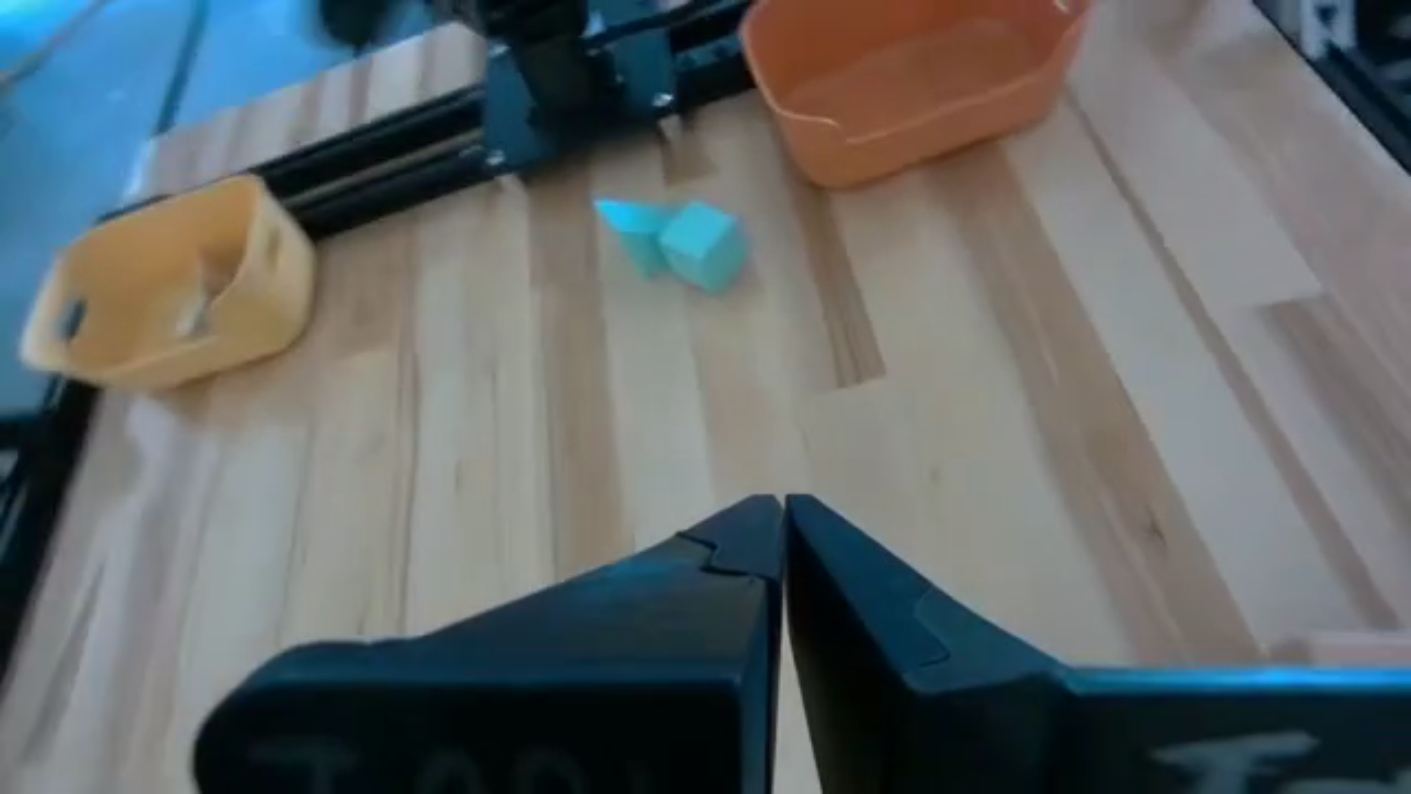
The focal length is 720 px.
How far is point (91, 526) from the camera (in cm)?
41.5
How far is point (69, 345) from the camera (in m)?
0.430
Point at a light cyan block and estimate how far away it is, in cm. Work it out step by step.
Pixel: (702, 234)
Opposite edges: (667, 228), (742, 265)
Size in pixels = sqrt((742 - 667)^2 + (265 - 228)^2) = 84 px
Physical size ≈ 4.2 cm
Depth = focal length * physical size / size in pixels = 720 * 4.2 / 84 = 36.0 cm
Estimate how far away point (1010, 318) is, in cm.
32.0
